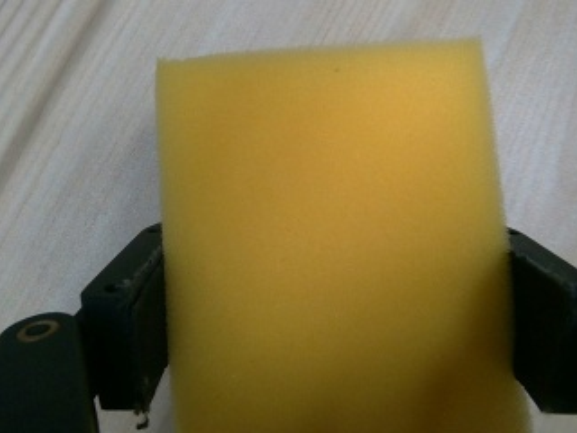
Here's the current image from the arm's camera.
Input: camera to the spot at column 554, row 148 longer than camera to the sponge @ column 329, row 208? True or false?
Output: true
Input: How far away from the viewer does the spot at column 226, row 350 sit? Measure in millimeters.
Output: around 75 mm
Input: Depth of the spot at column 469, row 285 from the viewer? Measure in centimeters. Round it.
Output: around 8 cm
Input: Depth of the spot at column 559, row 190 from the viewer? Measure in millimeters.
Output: around 118 mm
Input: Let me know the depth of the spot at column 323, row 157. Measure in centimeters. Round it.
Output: around 7 cm
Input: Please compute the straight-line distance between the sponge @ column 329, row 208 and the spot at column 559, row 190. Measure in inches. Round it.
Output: around 3 in
